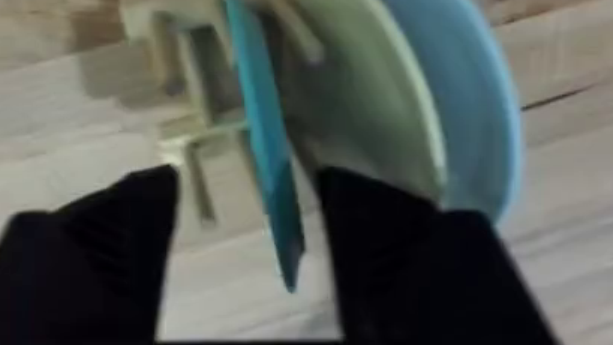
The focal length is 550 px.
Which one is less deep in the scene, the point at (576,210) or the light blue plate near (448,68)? The light blue plate near (448,68).
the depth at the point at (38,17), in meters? 0.216 m.
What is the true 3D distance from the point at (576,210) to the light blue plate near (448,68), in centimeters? 27.5 cm.
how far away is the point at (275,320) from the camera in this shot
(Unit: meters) 0.381 m.
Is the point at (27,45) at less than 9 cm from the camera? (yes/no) No.
